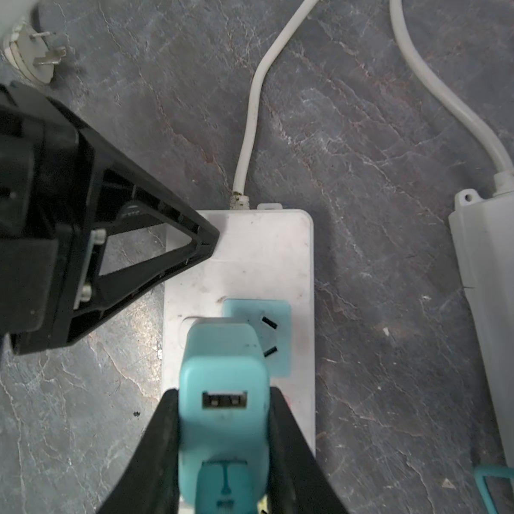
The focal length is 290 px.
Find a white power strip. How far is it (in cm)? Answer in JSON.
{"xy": [509, 231], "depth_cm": 13.2}
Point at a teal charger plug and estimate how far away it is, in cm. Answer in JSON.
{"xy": [224, 393], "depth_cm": 8.1}
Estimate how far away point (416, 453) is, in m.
0.154
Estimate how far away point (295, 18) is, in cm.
17.8
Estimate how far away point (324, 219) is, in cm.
17.3
